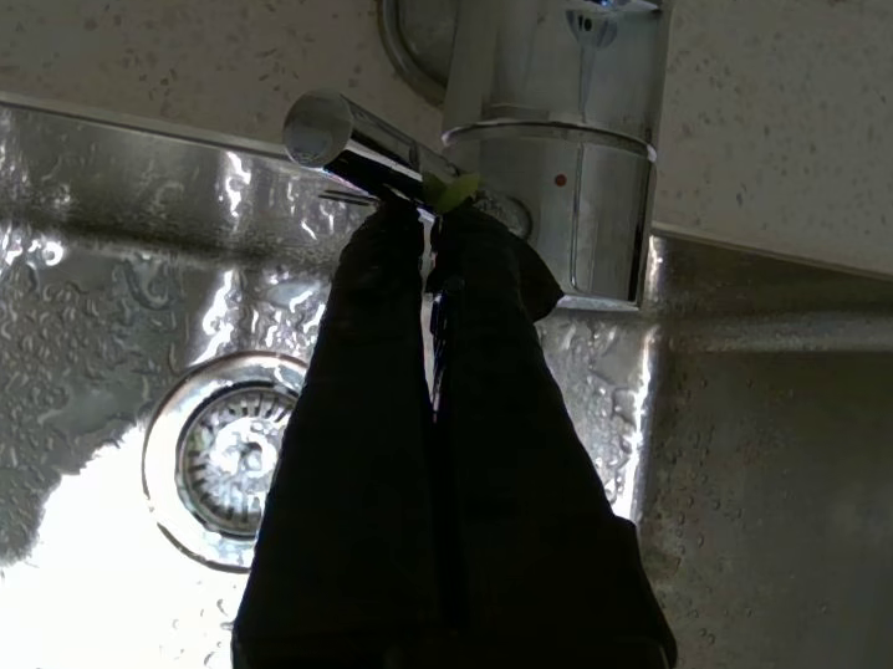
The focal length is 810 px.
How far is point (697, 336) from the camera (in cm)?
44.3
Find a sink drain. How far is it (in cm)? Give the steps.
Pixel: (214, 439)
Opposite edges: (183, 550), (240, 355)
Size in pixels = sqrt((240 - 183)^2 + (550 - 355)^2) = 203 px
Actual size ≈ 10.5 cm
Distance = focal length * actual size / size in pixels = 810 * 10.5 / 203 = 41.9 cm
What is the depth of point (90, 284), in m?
0.402
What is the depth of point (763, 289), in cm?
30.9
